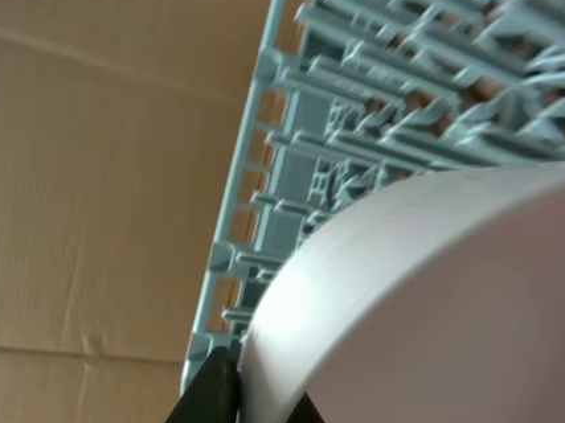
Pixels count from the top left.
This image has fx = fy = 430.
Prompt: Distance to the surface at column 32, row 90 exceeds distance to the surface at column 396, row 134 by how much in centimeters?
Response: 26.0

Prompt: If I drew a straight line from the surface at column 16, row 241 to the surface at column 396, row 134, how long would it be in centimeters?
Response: 48.5

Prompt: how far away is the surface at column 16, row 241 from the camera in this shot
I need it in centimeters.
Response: 50.4

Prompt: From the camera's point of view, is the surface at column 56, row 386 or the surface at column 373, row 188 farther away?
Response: surface at column 56, row 386

